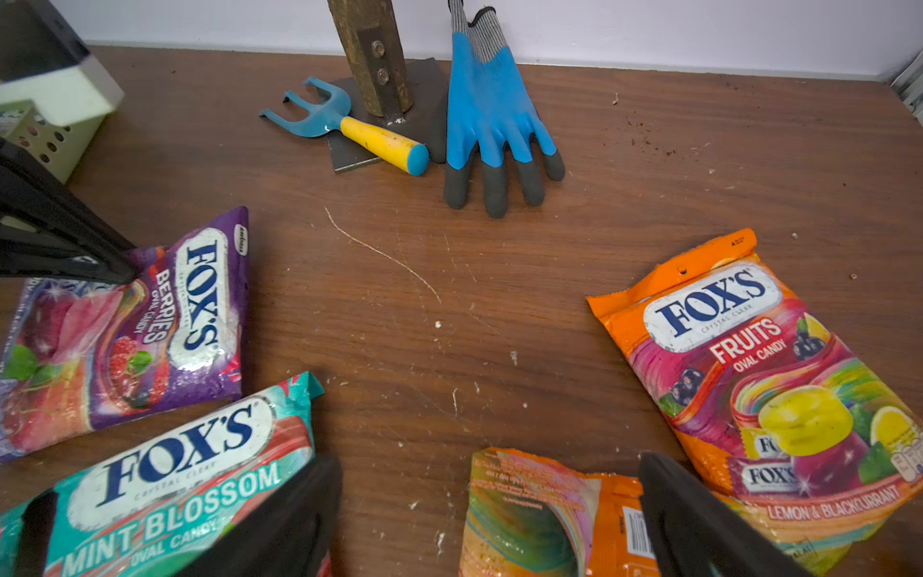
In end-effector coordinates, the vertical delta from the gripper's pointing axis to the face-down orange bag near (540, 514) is 3.0 inches down.
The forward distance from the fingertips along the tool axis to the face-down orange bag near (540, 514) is 1.4 inches.
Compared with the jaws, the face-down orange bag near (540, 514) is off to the right.
